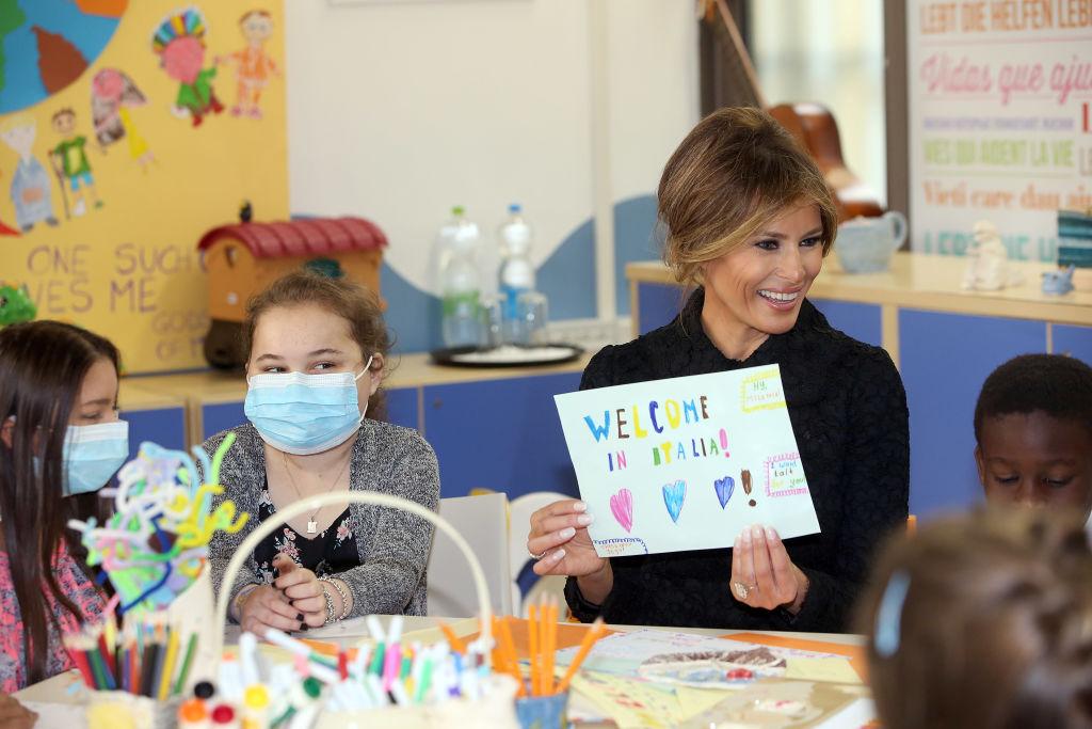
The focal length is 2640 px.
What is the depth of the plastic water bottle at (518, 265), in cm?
643.9
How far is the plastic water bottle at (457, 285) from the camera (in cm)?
639.2
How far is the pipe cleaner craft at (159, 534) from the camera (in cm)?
327.3
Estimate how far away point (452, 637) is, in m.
3.16
